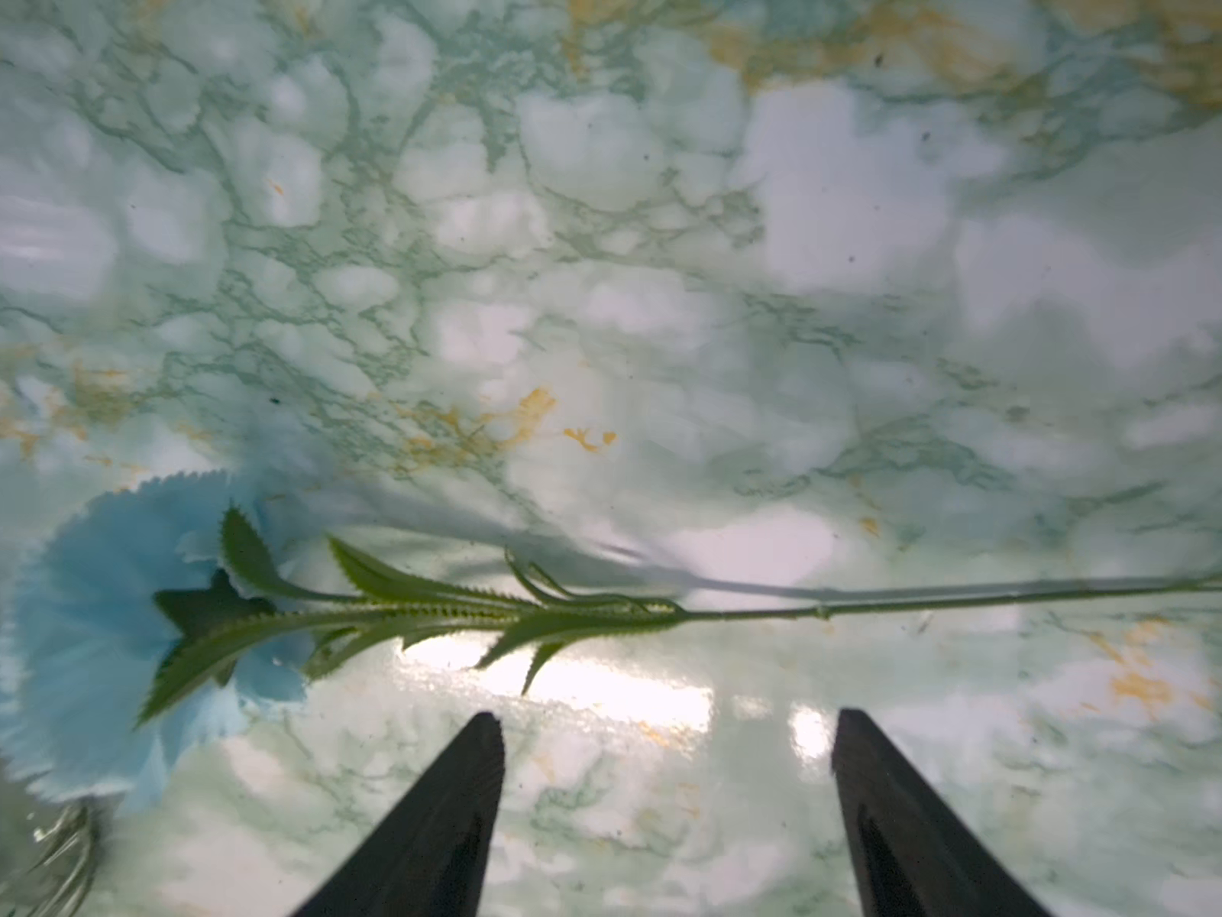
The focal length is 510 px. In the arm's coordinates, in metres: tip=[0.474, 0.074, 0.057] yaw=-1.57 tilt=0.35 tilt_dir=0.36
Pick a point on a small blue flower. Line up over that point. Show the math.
Small blue flower: at (91, 636)
Going straight down, the gripper lands at: (677, 628)
Error right in the image ≈ -0.129 m
Error up in the image ≈ 0.007 m
Image right, in the arm's axes = (cos(yaw), sin(yaw)) = (cos(-1.57), sin(-1.57)) = (0.001, -1.000)
Image up, in the arm's axes = (-sin(yaw), cos(yaw)) = (1.000, 0.001)
Move = error right × image right + error up × image up = -0.129 × (0.001, -1.000) + 0.007 × (1.000, 0.001) = (0.007, 0.129) m
Target = tip + move = (0.474, 0.074) + (0.007, 0.129) = (0.481, 0.203) m
Distance to move = √(0.007² + 0.129²) = 0.129 m
Lined up to begin with (within 0.02 m)? 0.129 ≥ 0.02, so no
